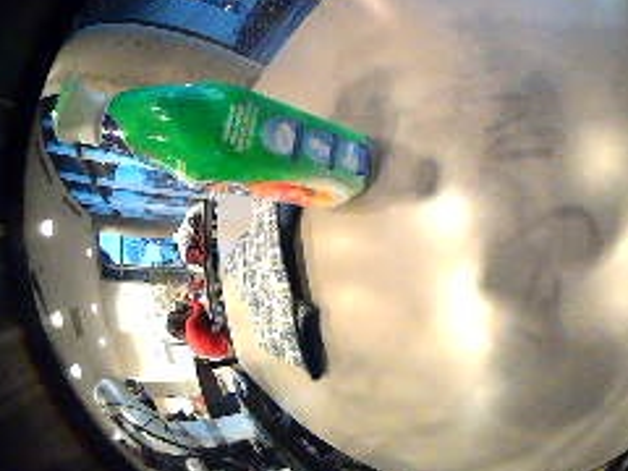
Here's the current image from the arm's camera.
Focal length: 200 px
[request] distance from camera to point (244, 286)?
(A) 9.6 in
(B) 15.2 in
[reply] (B) 15.2 in
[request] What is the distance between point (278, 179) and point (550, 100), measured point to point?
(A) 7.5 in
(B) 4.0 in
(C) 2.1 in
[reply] (A) 7.5 in
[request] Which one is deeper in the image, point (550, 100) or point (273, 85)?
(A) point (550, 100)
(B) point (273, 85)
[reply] (B) point (273, 85)
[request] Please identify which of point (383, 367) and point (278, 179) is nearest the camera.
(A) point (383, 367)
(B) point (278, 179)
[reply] (B) point (278, 179)
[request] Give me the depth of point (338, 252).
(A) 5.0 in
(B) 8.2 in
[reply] (B) 8.2 in
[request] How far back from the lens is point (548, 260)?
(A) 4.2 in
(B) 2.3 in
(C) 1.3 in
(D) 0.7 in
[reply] (B) 2.3 in
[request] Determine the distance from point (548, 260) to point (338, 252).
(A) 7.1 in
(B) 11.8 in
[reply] (A) 7.1 in
